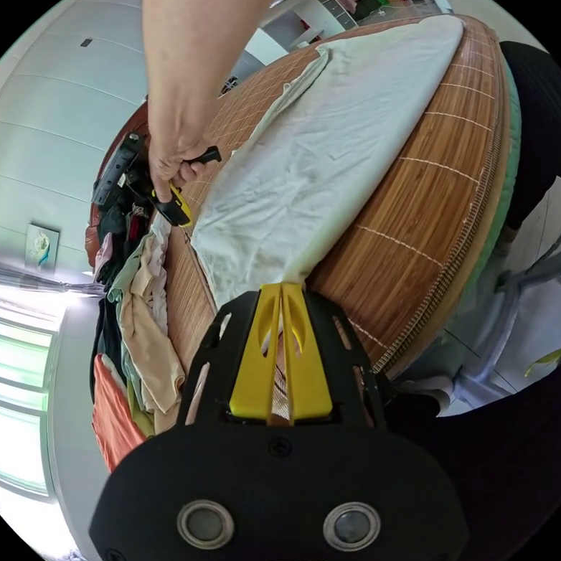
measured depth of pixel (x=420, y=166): 4.5 in
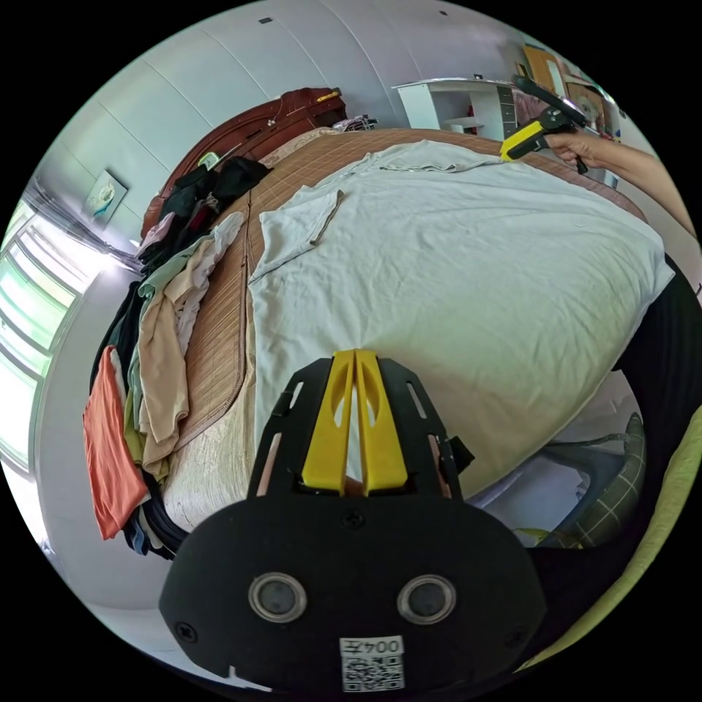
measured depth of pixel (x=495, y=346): 4.8 in
